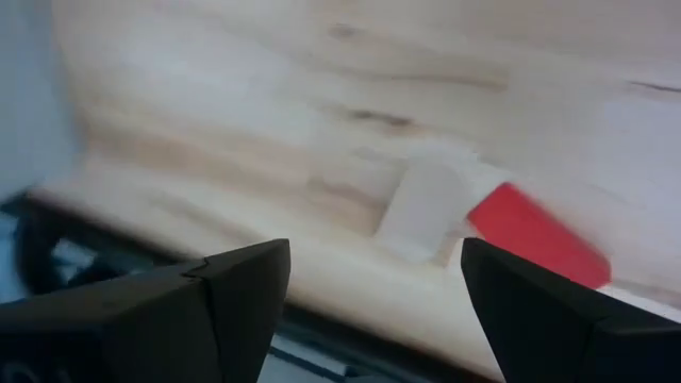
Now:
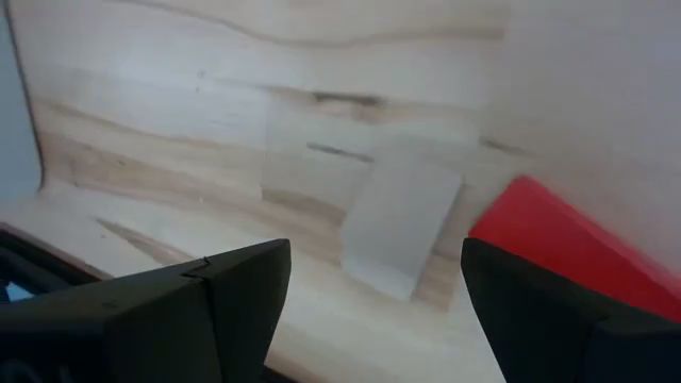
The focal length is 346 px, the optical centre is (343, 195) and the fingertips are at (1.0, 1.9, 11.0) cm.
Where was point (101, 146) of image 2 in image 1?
[151, 130]
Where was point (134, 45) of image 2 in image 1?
[184, 50]
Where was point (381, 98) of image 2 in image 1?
[414, 120]
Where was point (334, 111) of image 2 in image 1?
[373, 126]
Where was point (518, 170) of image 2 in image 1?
[504, 179]
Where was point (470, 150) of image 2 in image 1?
[472, 163]
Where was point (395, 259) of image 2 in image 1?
[417, 236]
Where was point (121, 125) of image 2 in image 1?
[172, 115]
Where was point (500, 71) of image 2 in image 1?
[498, 112]
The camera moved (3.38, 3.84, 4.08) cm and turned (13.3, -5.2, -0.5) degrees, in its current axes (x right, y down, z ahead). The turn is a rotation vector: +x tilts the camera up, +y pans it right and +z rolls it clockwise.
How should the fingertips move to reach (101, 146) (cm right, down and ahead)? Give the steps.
Match in image 1: (151, 130)
Lens distortion: small
With the camera's turn undone = (151, 130) rotated by (-13.3, 5.2, 0.5) degrees = (193, 211)
Disparity in x = 193 − 101 = 92 px
Pixels from centre = 193 − 343 = -150 px
Depth = (focal length × move right − pixels from centre × move ahead) ÷ disparity = (346 × 3.38 − (-150) × 4.08) ÷ 92 = (1169.48 − (-612)) ÷ 92 = 1781.48 ÷ 92 = 19.4 cm
Right of the camera ≈ -13.8 cm
Down from the camera ≈ -2.8 cm
From the fingertips = (right, down, depth) − fingertips = (-13.8, -2.8, 19.4) − (1.0, 1.9, 11.0) = (-14.8, -4.7, 8.4) cm
Between the fingers? no
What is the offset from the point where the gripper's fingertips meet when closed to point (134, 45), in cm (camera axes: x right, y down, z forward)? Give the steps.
Match in image 1: (184, 50)
Lens distortion: small
With the camera's turn undone = (184, 50) rotated by (-13.3, 5.2, 0.5) degrees = (230, 140)
Disparity in x = 230 − 134 = 96 px
Pixels from centre = 230 − 343 = -113 px
Depth = (focal length × move right − pixels from centre × move ahead) ÷ disparity = (346 × 3.38 − (-113) × 4.08) ÷ 96 = (1169.48 − (-461.04)) ÷ 96 = 1630.52 ÷ 96 = 17.0 cm
Right of the camera ≈ -10.4 cm
Down from the camera ≈ -7.5 cm
From the fingertips = (right, down, depth) − fingertips = (-10.4, -7.5, 17.0) − (1.0, 1.9, 11.0) = (-11.4, -9.4, 6.0) cm
Between the fingers? no
